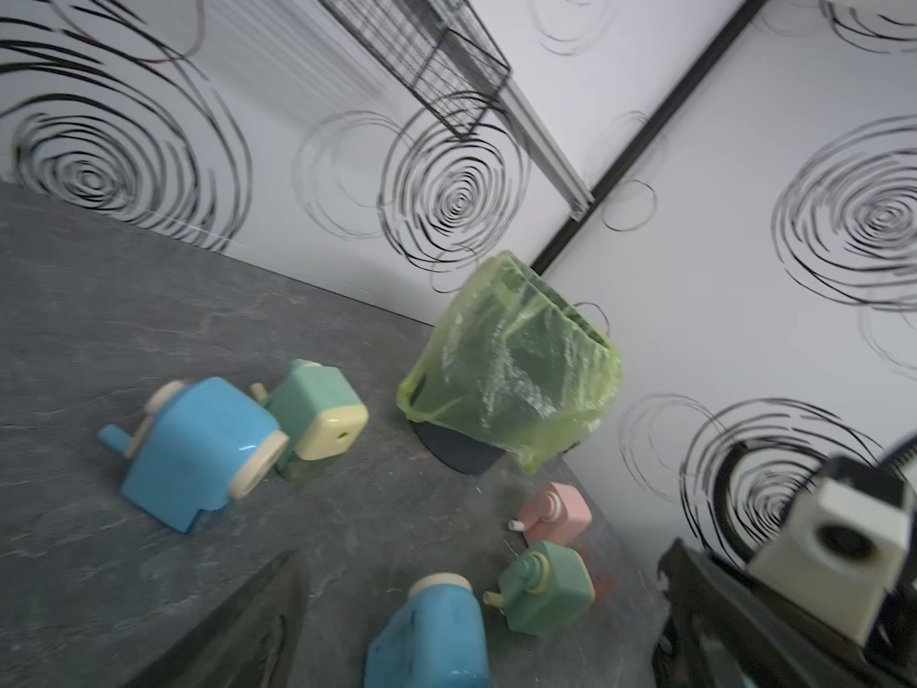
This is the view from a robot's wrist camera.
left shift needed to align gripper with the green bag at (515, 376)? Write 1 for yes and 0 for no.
0
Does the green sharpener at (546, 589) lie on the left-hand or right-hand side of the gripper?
Right
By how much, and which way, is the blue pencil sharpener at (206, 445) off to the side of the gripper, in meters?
Left: 0.172 m
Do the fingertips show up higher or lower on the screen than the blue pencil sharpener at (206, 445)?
Lower
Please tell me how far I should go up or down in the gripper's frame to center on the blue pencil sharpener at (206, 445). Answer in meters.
Down: 0.070 m
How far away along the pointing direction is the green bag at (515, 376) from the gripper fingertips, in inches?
Around 11.6 in
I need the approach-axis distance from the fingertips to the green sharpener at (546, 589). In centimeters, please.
Around 17.1 cm
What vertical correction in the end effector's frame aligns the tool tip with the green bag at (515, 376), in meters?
Down: 0.125 m
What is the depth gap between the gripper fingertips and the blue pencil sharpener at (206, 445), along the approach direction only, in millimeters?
Around 125 mm
